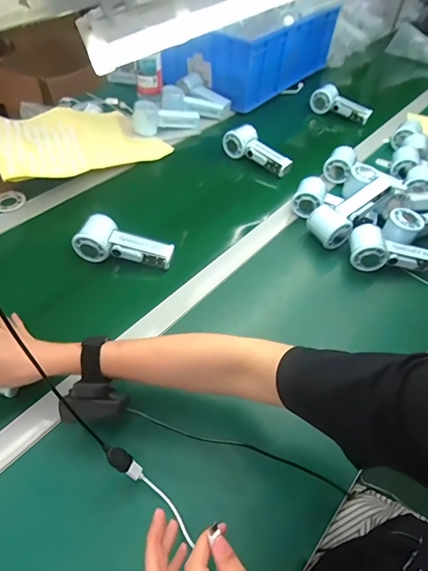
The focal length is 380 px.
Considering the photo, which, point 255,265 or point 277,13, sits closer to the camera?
point 255,265

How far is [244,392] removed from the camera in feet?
1.281

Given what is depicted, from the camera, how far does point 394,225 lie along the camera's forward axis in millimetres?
646

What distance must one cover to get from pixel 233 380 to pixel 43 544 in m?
0.255

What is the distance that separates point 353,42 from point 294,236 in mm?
1225

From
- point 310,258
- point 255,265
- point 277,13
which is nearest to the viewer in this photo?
point 255,265

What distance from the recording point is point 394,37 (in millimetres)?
1474

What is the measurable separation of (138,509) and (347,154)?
0.718 meters

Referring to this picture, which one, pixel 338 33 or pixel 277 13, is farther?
pixel 338 33

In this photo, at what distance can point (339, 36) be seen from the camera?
1472 millimetres

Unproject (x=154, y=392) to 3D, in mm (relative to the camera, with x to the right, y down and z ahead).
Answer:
(-71, 126, 448)

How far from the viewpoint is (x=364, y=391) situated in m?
0.298

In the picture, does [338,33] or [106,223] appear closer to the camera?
[106,223]

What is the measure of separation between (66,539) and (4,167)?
1.841 feet

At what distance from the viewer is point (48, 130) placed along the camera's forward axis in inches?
31.26

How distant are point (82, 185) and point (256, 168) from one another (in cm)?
37.5

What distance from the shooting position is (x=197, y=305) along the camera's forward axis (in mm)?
577

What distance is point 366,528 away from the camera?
523 millimetres

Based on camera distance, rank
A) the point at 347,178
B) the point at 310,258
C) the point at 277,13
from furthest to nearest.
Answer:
the point at 277,13
the point at 347,178
the point at 310,258

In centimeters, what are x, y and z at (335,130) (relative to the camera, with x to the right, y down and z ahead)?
(33.9, -43.3, 105.9)

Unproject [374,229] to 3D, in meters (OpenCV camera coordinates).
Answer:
(0.266, -0.093, 0.627)

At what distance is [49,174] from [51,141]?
143 millimetres

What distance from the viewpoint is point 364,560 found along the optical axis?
455 millimetres
